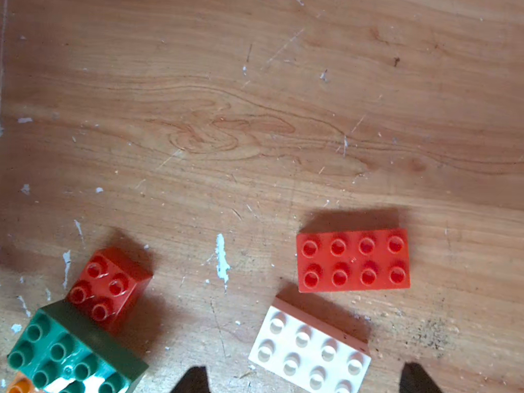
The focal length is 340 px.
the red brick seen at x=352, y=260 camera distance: 0.197 m
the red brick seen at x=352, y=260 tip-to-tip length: 0.065 m
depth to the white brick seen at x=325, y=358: 0.193 m
